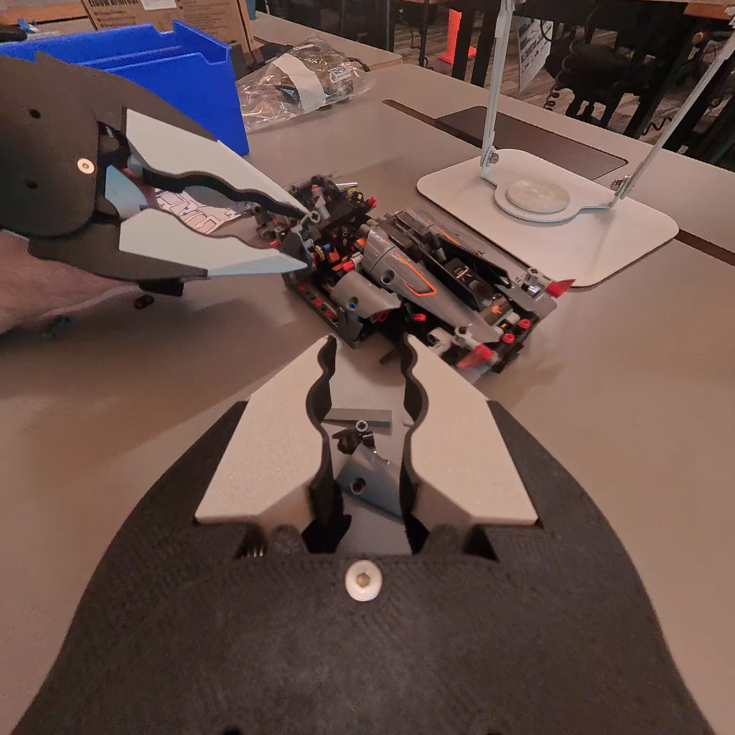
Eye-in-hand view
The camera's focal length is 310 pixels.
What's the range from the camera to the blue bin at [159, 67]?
The z-distance from the camera to the blue bin at [159, 67] is 0.312 meters.
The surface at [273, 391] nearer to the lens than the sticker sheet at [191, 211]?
yes
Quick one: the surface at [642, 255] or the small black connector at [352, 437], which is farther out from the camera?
Measured from the camera, the farther of the small black connector at [352, 437] and the surface at [642, 255] is the surface at [642, 255].
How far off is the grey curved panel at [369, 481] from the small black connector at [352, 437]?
Taking depth into account, the small black connector at [352, 437] and the grey curved panel at [369, 481] are 0.028 meters apart.
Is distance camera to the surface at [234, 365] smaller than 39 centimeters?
yes
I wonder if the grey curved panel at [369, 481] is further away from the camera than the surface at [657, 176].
no
